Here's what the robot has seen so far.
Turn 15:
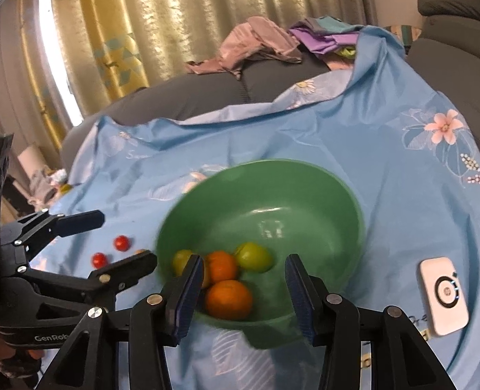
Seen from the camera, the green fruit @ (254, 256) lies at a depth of 0.217 m.
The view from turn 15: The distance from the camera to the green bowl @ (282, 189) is 0.271 m.
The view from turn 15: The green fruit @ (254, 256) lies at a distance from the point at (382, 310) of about 0.150 m.
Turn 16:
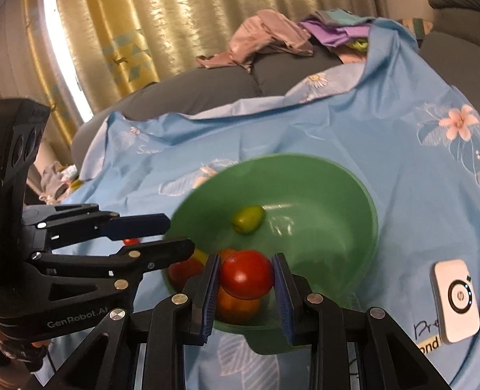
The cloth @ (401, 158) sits 0.308 m from the camera.
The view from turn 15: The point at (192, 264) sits 0.104 m from the camera.
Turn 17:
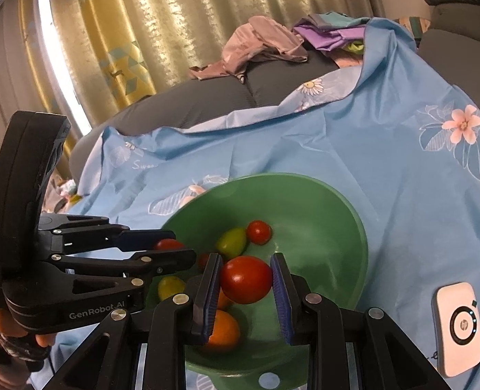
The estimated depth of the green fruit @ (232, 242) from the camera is 0.241 m.
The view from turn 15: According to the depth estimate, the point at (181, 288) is 0.084 m from the camera.
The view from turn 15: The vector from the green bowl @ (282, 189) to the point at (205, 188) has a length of 0.099 m.
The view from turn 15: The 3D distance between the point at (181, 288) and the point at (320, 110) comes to 0.514 m.
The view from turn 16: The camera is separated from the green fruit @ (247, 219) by 0.260 m.
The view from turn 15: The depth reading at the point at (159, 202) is 0.371 m.
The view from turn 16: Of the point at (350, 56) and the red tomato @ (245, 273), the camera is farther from the point at (350, 56).
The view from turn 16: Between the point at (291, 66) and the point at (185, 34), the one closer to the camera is the point at (291, 66).
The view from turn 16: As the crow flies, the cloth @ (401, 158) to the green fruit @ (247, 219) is 0.315 m.
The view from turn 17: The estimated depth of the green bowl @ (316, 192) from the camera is 0.198 m.
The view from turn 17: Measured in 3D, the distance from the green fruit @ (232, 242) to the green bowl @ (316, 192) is 0.111 m.
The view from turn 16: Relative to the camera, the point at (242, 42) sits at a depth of 0.513 m.
